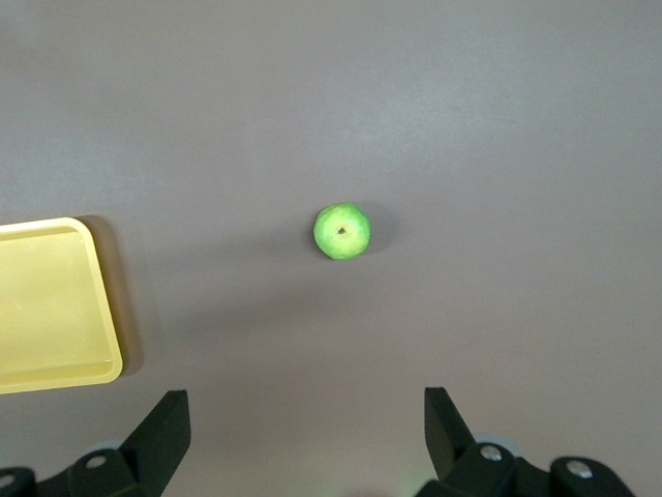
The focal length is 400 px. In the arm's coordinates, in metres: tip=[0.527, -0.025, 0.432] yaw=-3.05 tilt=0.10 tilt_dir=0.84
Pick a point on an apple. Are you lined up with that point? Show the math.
Apple: pixel (341, 230)
Spot straight below the gripper: (342, 244)
Gap right in the image ≈ -0.001 m
Gap up in the image ≈ 0.018 m
Image right, in the arm's axes = (cos(yaw), sin(yaw)) = (cos(-3.05), sin(-3.05)) = (-0.996, -0.091)
Image up, in the arm's axes = (-sin(yaw), cos(yaw)) = (0.091, -0.996)
Move = gap right · image right + gap up · image up = -0.001 · (-0.996, -0.091) + 0.018 · (0.091, -0.996) = (0.003, -0.018) m
Goal = tip + move = (0.527, -0.025) + (0.003, -0.018) = (0.530, -0.043) m
Length of the move = √(0.003² + (-0.018)²) = 0.018 m
Lined up (within 0.02 m)? 0.018 < 0.02, so yes
